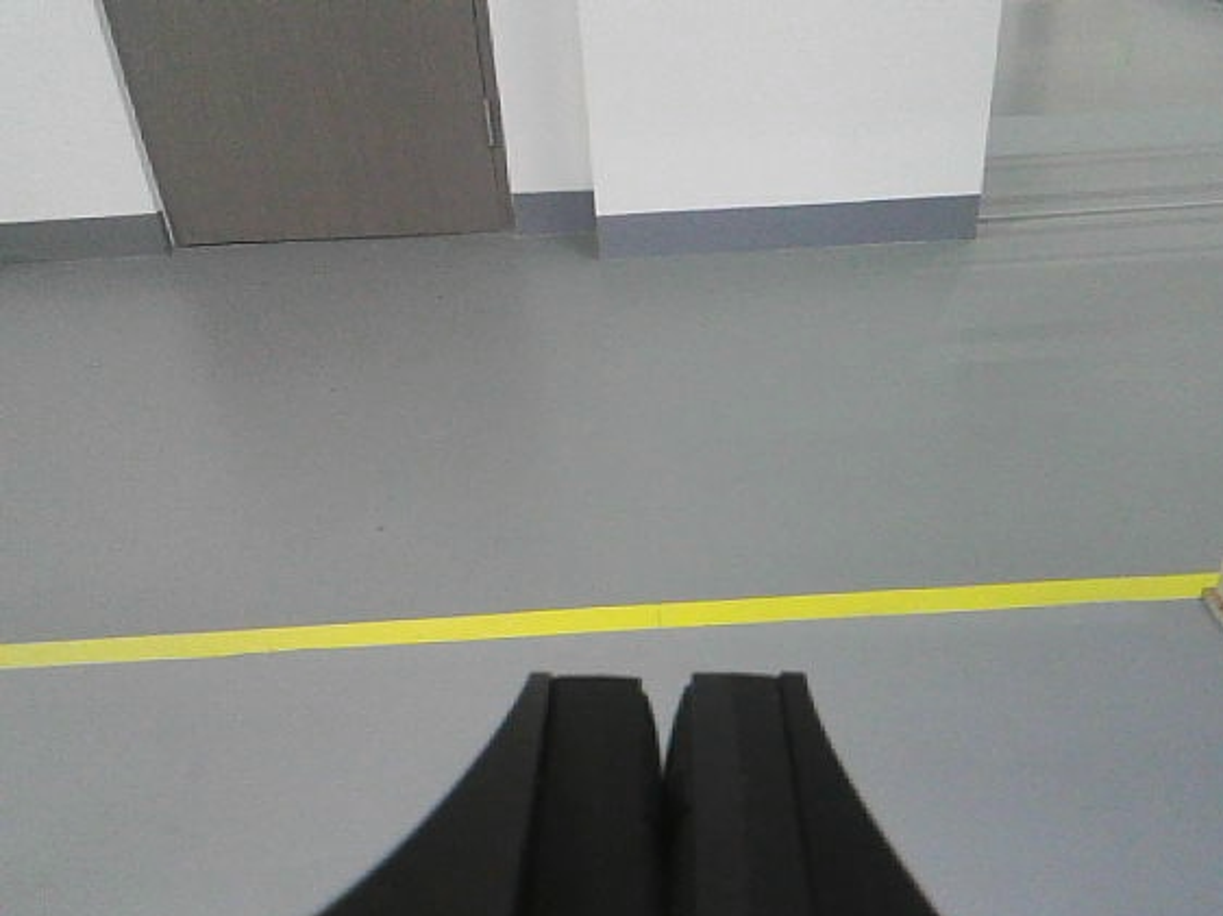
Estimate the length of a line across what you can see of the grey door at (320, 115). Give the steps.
Physical size ~ 92.5 cm
Edges: (141, 123), (499, 108)
Size in the image = sqrt((499 - 141)**2 + (123 - 108)**2) = 358 px
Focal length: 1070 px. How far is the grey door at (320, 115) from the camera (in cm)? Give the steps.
Distance = focal length * physical size / size in the image = 1070 * 92.5 / 358 = 276.5 cm
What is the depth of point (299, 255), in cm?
288.3
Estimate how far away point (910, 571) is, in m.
1.590
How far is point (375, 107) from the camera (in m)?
2.785
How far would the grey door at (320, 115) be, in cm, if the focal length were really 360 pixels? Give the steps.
Distance = focal length * physical size / size in the image = 360 * 92.5 / 358 = 93.0 cm
